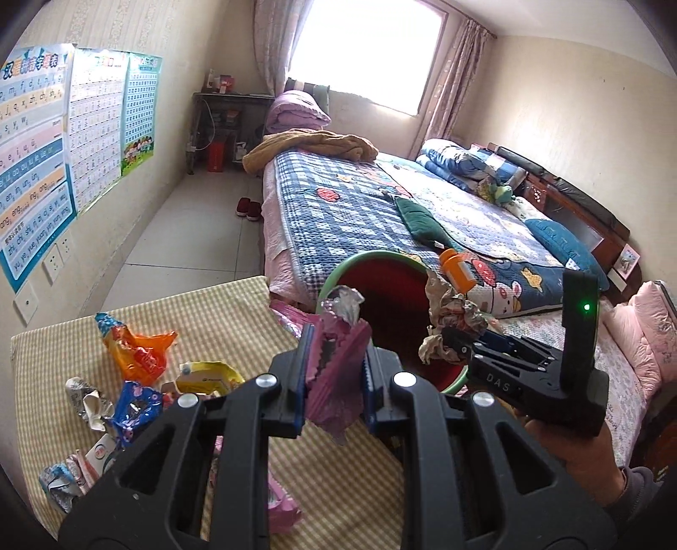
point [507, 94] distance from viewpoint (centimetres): 200.4
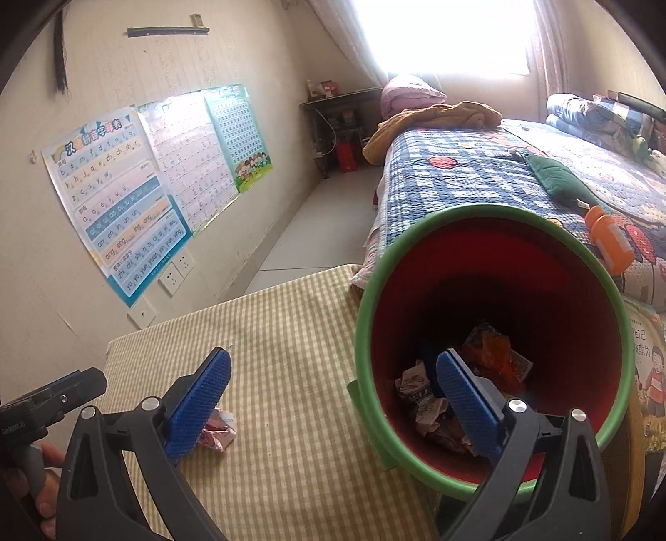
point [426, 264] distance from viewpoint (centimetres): 23.9
